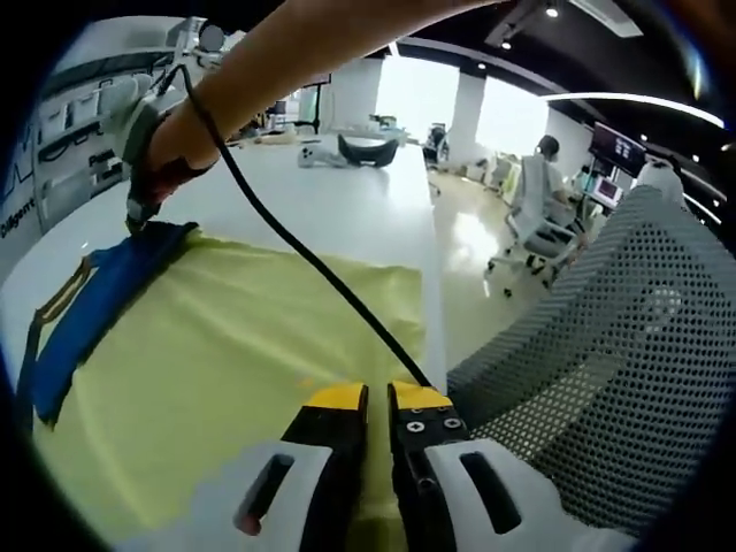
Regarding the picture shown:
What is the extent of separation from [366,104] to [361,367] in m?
5.53

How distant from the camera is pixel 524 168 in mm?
1373

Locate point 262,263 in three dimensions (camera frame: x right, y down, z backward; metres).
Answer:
(-0.104, -0.010, -0.211)

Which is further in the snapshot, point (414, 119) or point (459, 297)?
point (414, 119)

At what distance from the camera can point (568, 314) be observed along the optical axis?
0.301 feet

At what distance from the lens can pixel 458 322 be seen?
4.544ft

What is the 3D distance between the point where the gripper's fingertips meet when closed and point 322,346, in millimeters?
39

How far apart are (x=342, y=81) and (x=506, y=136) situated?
12.194ft

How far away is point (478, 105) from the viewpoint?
3902mm

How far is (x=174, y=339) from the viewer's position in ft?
0.41

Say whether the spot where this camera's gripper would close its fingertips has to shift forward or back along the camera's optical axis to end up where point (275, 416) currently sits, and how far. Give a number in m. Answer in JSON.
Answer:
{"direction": "back", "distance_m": 0.021}

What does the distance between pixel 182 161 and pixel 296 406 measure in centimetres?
21.2

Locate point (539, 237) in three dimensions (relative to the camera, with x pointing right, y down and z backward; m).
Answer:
(1.109, -0.250, -1.348)

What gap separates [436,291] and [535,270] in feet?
6.46

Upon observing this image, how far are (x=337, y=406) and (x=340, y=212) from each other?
283 mm

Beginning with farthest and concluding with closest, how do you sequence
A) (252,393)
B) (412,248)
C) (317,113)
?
(317,113) > (412,248) > (252,393)

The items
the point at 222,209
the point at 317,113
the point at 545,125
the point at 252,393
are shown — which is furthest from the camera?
the point at 545,125

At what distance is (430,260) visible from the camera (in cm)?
25.4

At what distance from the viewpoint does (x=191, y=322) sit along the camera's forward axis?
0.14 metres

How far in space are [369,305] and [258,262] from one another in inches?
4.49

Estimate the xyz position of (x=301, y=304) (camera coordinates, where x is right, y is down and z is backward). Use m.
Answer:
(-0.054, 0.022, -0.177)

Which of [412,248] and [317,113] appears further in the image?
[317,113]

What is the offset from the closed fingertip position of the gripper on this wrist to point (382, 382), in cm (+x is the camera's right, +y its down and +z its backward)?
(0.7, 1.2, -0.8)

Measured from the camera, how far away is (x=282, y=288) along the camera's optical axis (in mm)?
188

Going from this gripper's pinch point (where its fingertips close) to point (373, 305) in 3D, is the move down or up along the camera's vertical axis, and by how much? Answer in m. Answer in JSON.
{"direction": "up", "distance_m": 0.027}

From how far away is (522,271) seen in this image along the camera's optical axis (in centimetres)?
187.4

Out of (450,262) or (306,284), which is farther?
(450,262)
